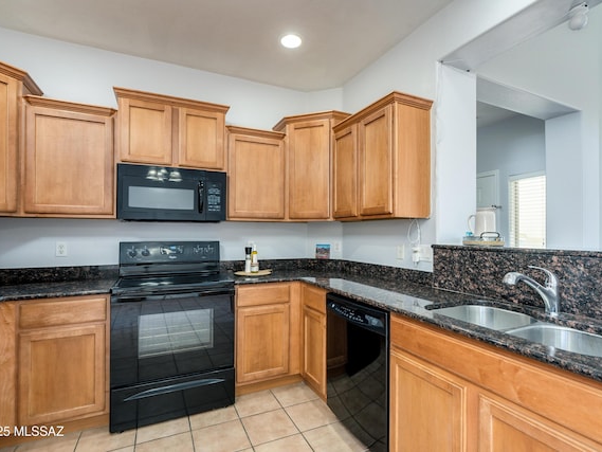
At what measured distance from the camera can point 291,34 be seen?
2.43 m

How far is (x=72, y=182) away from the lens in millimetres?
2316

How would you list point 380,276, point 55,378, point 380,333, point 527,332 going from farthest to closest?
1. point 380,276
2. point 55,378
3. point 380,333
4. point 527,332

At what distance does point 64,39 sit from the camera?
8.37ft

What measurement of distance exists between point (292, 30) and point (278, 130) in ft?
2.94

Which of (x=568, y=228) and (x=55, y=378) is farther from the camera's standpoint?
(x=568, y=228)

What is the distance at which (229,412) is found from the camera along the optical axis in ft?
7.53

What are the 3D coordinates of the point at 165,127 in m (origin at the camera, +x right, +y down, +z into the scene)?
(-1.01, -0.74, 2.49)

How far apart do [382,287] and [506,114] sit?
3468 millimetres

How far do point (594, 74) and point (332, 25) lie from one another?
7.81 ft

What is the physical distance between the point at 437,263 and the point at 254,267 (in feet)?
4.91

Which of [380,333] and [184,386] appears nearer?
[380,333]

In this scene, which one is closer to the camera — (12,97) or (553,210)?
(12,97)

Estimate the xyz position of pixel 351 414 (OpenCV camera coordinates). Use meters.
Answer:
(0.30, 1.11, 1.92)

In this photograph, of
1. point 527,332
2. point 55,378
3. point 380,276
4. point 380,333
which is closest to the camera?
point 527,332

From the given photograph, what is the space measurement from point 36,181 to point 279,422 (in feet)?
7.44

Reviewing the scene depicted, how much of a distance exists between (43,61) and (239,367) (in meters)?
2.72

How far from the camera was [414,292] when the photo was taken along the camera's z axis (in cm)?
200

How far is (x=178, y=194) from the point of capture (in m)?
2.55

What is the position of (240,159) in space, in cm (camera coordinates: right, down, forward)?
(-51, -57, 282)

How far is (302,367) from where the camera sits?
2571 mm

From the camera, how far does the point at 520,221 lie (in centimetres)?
425

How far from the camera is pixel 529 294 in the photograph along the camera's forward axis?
1.62m
